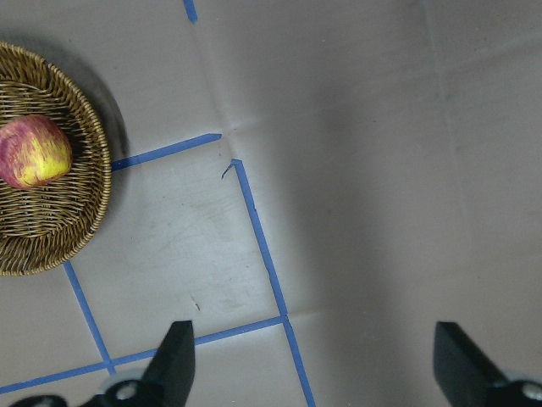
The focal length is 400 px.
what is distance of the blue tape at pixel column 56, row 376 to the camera roughly 52.3cm
